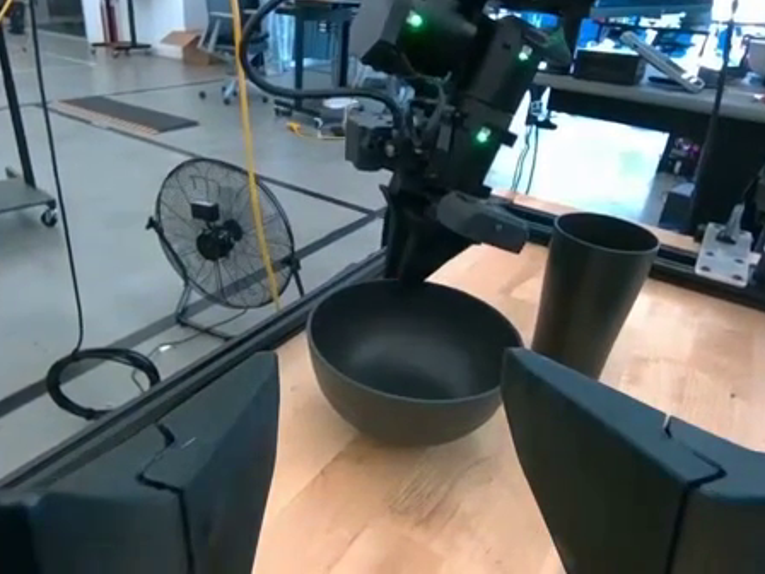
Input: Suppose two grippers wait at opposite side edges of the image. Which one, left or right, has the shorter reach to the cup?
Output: right
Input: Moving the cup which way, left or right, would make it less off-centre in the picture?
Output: left
